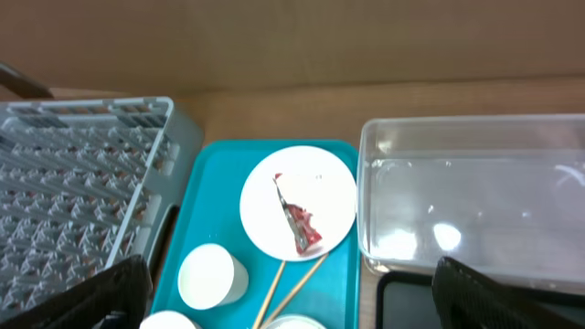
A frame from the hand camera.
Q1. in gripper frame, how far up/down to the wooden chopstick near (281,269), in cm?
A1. Move the gripper 25.2 centimeters down.

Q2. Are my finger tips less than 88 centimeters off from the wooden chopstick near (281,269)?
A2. Yes

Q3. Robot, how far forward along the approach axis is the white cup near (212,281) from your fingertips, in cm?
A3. That'd be 20.4 centimeters.

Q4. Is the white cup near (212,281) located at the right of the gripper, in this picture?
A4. No

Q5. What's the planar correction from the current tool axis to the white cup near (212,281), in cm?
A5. The gripper should go 9.9 centimeters left and 21.8 centimeters down.

